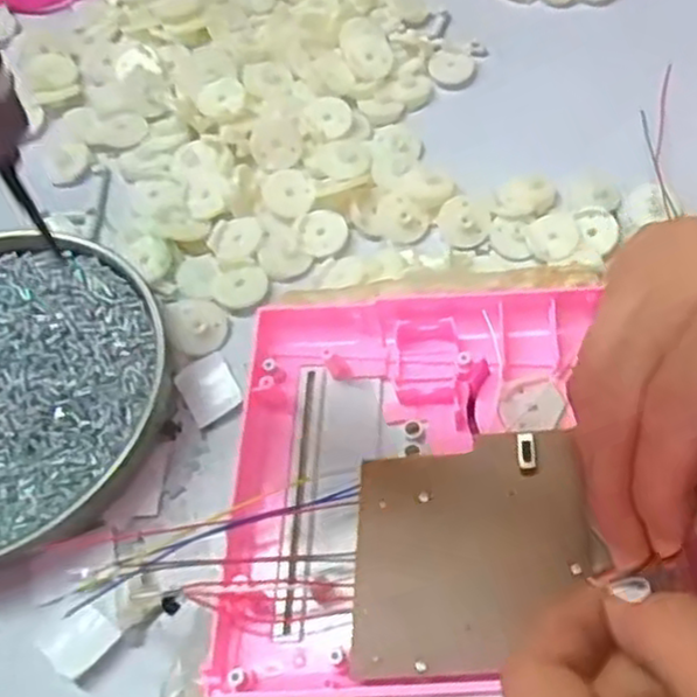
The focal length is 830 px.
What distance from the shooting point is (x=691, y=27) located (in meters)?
0.41

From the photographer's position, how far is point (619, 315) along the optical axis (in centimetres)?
21.7

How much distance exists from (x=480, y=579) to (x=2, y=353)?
0.21 meters

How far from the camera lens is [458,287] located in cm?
30.6

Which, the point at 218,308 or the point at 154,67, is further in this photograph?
the point at 154,67

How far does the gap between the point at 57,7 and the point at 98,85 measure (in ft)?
0.23

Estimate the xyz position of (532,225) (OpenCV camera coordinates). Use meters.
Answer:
(0.082, -0.055, 0.353)

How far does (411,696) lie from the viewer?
243 mm

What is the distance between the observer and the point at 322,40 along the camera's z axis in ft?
1.36

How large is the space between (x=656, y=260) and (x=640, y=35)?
25.0 centimetres

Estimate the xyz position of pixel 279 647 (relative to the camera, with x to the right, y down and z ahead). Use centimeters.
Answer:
(-1.8, 9.0, 26.6)

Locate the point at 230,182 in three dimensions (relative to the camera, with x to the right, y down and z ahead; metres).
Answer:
(-0.050, -0.076, 0.385)

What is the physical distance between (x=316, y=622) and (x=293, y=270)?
0.512ft

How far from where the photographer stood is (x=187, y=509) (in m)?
0.33

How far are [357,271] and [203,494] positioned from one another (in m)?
0.11

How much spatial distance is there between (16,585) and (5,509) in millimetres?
27

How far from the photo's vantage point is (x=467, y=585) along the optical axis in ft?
0.84

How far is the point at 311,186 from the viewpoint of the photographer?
1.234 feet

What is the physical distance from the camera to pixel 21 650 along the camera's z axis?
314 mm
